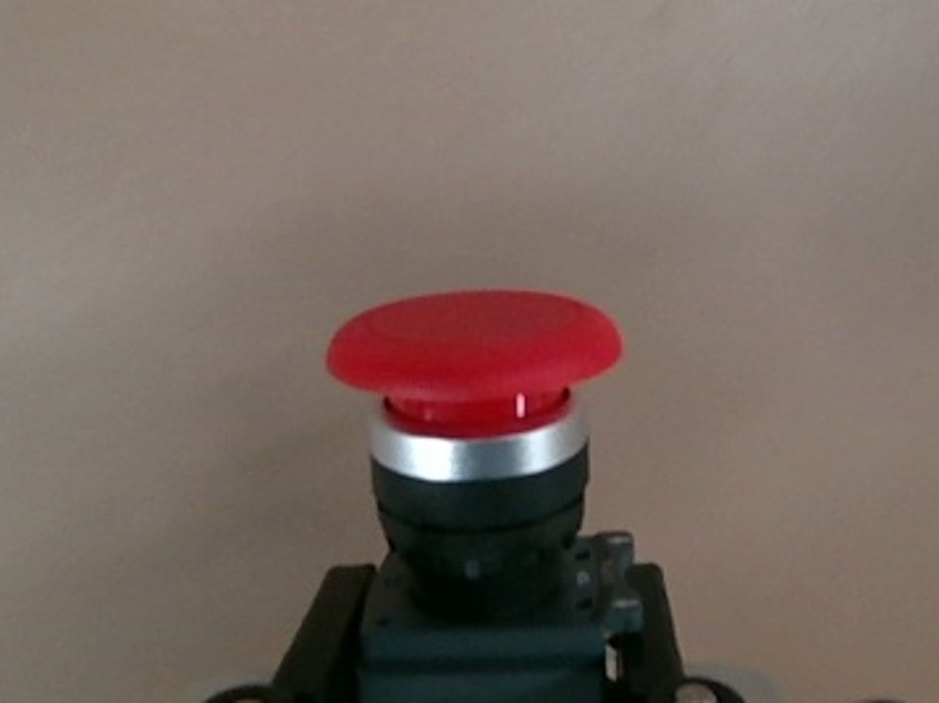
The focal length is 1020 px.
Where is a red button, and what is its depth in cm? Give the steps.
Location: (468, 363)
Opposite edges: (329, 363), (612, 363)
Apparent size = 612 - 329 = 283 px
True size: about 4.0 cm
Distance from the camera = focal length * true size / apparent size = 1020 * 4.0 / 283 = 14.4 cm
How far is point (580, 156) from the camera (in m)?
0.334
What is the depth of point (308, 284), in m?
0.341
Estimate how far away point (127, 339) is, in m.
0.344
